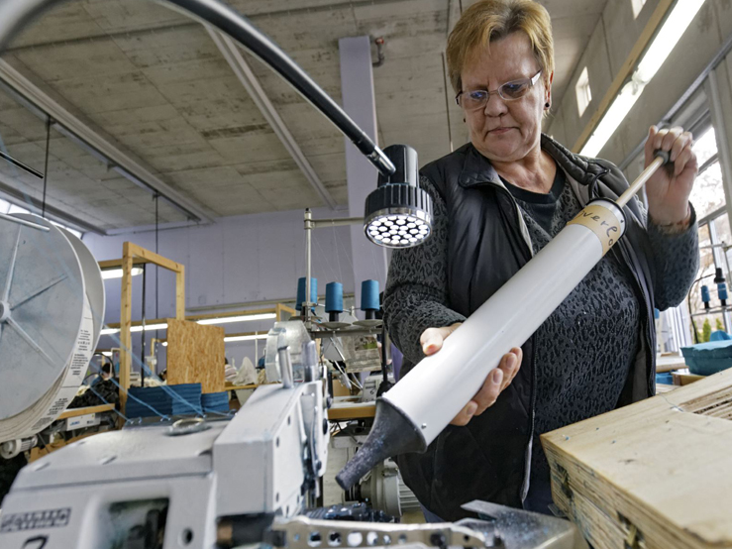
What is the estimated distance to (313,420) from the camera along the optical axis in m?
0.57

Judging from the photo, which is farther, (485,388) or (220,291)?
(220,291)

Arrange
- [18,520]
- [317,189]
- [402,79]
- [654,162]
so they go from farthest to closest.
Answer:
[317,189] → [402,79] → [654,162] → [18,520]

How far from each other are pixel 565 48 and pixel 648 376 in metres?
5.31

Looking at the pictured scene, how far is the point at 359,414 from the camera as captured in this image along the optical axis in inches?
90.8

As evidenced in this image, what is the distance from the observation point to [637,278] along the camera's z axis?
91cm

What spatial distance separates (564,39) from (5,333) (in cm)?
560

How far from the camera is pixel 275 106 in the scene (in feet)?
19.9

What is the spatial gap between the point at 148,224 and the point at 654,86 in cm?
824

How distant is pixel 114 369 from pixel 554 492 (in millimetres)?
3622

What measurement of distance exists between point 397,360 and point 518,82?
7.70 feet

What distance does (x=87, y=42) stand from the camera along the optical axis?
4.88 meters

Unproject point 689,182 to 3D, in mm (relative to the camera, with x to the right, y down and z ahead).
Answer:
(596, -169, 901)

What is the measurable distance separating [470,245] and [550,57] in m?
0.46

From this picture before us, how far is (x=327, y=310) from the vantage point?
2674 mm

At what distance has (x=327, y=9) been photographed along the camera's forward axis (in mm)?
4597

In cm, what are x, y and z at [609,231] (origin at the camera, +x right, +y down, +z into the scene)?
(39, -7, 78)

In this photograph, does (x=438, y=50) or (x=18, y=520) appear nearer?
(x=18, y=520)

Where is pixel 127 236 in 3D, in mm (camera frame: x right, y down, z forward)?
(-4280, -681, 9597)

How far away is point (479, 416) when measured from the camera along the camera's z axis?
0.86 m

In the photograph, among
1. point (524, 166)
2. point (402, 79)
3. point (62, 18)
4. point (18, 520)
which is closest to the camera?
point (18, 520)

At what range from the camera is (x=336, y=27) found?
4.82 m

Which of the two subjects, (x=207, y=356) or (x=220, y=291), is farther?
(x=220, y=291)
